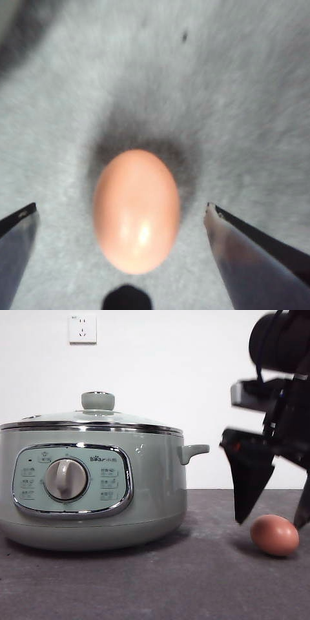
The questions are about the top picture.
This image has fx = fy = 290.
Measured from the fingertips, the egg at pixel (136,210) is 7 mm away.
